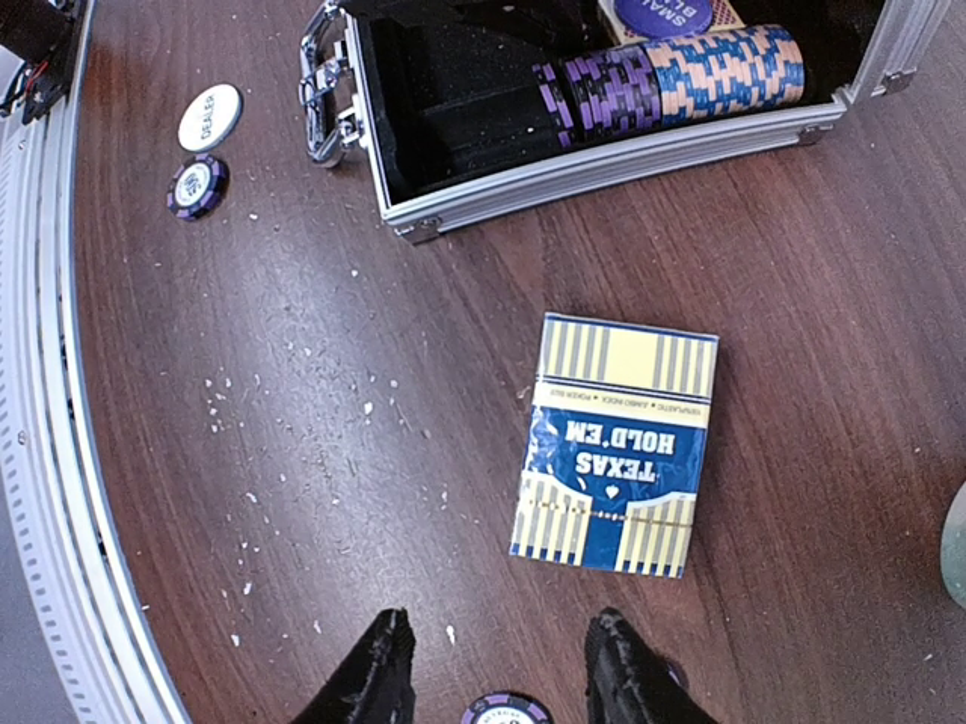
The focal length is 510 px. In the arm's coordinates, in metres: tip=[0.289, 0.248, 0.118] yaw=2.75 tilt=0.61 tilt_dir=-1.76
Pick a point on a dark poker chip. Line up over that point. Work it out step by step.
Dark poker chip: pixel (199, 184)
Where the gripper would land: (532, 551)
Error right in the image ~ -0.178 m
Error up in the image ~ 0.180 m
Image right, in the arm's axes = (cos(yaw), sin(yaw)) = (cos(2.75), sin(2.75)) = (-0.924, 0.382)
Image up, in the arm's axes = (-sin(yaw), cos(yaw)) = (-0.382, -0.924)
Move = error right * image right + error up * image up = -0.178 * (-0.924, 0.382) + 0.180 * (-0.382, -0.924) = (0.096, -0.234) m
Target = tip + move = (0.289, 0.248) + (0.096, -0.234) = (0.385, 0.014) m
Length of the move = sqrt(0.096**2 + (-0.234)**2) = 0.253 m
Already lined up (within 0.02 m)? 0.253 >= 0.02, so no
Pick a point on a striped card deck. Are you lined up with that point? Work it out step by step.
Striped card deck: pixel (622, 392)
Where the gripper would land: (532, 551)
Error right in the image ~ 0.034 m
Error up in the image ~ 0.056 m
Image right, in the arm's axes = (cos(yaw), sin(yaw)) = (cos(2.75), sin(2.75)) = (-0.924, 0.382)
Image up, in the arm's axes = (-sin(yaw), cos(yaw)) = (-0.382, -0.924)
Move = error right * image right + error up * image up = 0.034 * (-0.924, 0.382) + 0.056 * (-0.382, -0.924) = (-0.053, -0.039) m
Target = tip + move = (0.289, 0.248) + (-0.053, -0.039) = (0.236, 0.209) m
Length of the move = sqrt((-0.053)**2 + (-0.039)**2) = 0.066 m
Lined up (within 0.02 m)? 0.066 >= 0.02, so no
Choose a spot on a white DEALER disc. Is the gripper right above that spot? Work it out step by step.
White DEALER disc: pixel (209, 119)
Where the gripper would land: (532, 551)
Error right in the image ~ -0.185 m
Error up in the image ~ 0.229 m
Image right, in the arm's axes = (cos(yaw), sin(yaw)) = (cos(2.75), sin(2.75)) = (-0.924, 0.382)
Image up, in the arm's axes = (-sin(yaw), cos(yaw)) = (-0.382, -0.924)
Move = error right * image right + error up * image up = -0.185 * (-0.924, 0.382) + 0.229 * (-0.382, -0.924) = (0.083, -0.282) m
Target = tip + move = (0.289, 0.248) + (0.083, -0.282) = (0.372, -0.034) m
Length of the move = sqrt(0.083**2 + (-0.282)**2) = 0.294 m
Lined up (within 0.02 m)? 0.294 >= 0.02, so no
